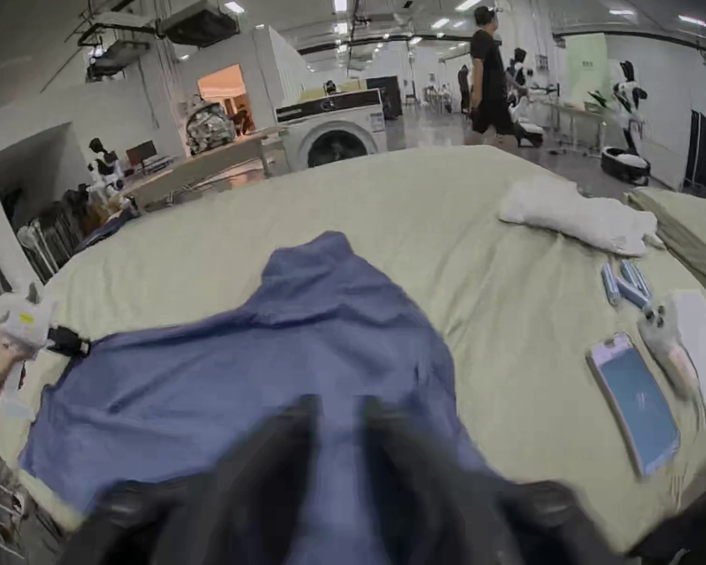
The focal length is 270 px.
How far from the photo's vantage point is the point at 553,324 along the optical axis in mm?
247

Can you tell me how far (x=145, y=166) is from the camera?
3.877m

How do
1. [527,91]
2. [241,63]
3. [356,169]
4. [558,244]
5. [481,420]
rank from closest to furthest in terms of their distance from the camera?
[481,420] < [558,244] < [356,169] < [527,91] < [241,63]

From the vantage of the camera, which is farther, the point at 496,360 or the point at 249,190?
the point at 249,190

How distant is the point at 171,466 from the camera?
17.9 cm

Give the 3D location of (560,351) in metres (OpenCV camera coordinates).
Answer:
(0.219, 0.072, 0.220)

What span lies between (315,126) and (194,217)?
0.859 m

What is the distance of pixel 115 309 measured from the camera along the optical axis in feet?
1.336

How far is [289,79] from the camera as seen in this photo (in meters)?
4.831

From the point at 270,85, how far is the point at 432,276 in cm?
612.5

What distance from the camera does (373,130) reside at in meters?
1.271

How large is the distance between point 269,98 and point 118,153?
3334 millimetres

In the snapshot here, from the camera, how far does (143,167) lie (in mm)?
3856

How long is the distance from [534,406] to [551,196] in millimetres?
404

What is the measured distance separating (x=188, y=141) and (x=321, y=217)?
119.3 centimetres

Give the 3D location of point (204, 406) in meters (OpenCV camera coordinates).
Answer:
(-0.158, 0.135, 0.239)

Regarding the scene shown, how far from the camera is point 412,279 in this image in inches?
13.74

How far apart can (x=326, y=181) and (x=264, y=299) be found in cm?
52.9

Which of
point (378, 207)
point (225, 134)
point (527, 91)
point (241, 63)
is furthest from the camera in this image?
point (241, 63)

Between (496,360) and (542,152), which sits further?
(542,152)

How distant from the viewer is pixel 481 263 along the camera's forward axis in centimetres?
35.0

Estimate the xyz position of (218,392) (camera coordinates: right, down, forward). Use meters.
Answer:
(-0.147, 0.122, 0.254)

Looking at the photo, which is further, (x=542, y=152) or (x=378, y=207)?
(x=542, y=152)
